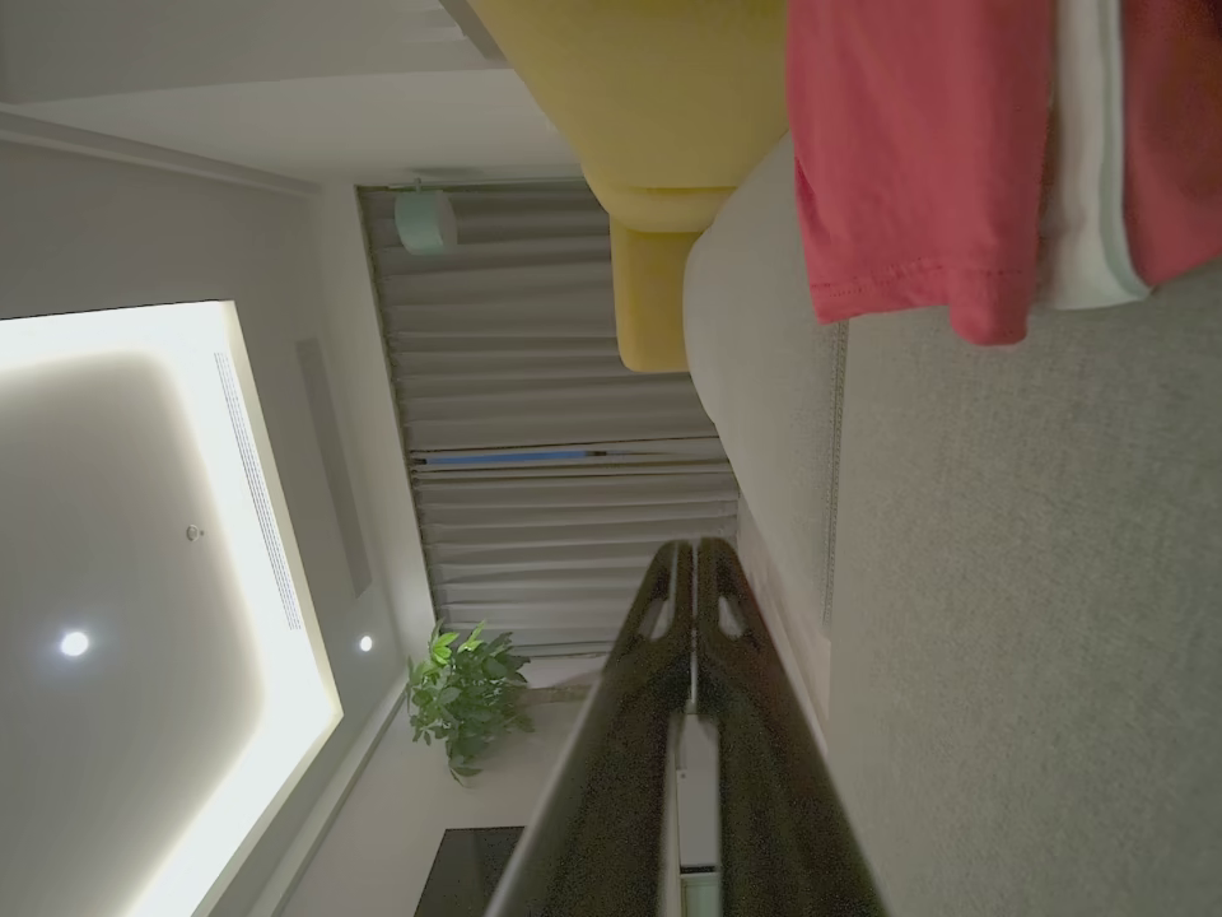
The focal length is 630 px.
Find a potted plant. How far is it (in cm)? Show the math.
Position in the image: (463, 692)
Endpoints: (409, 708), (521, 696)
Apparent size = √((521 − 409)² + (708 − 696)²) = 113 px
True size ≈ 60.2 cm
Depth = focal length × true size ÷ apparent size = 630 × 60.2 ÷ 113 = 335.6 cm
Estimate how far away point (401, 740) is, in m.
3.61
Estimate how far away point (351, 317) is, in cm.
344.9
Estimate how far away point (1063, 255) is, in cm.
13.5
